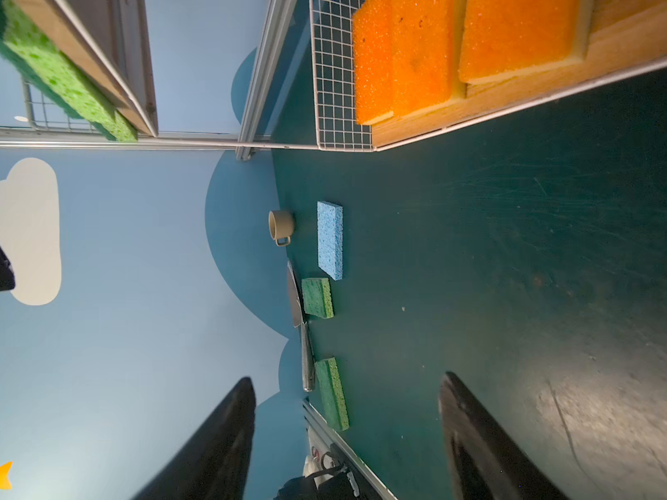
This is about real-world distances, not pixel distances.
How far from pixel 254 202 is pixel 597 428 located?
2.653ft

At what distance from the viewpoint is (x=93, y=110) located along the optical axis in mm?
148

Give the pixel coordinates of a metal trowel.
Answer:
[300,321]

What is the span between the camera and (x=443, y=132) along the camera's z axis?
0.829 ft

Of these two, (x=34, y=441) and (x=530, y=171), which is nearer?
(x=530, y=171)

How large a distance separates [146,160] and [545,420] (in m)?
0.910

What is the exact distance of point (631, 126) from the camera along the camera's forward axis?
145 mm

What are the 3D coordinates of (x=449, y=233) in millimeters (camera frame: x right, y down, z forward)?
(112, -16, 268)

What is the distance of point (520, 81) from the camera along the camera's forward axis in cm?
17.8

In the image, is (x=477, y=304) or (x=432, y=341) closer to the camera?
(x=477, y=304)

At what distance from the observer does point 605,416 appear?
6.96 inches

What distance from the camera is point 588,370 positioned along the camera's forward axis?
0.593 feet

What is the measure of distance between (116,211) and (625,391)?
915mm

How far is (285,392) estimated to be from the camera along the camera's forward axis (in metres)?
0.825

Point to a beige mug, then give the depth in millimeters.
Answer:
[281,226], 678 millimeters

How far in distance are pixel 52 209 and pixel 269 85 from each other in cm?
58.3

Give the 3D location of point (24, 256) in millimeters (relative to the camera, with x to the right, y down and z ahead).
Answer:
(-685, 13, 639)

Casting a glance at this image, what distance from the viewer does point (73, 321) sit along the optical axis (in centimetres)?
66.1

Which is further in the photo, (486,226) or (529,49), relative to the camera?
(486,226)
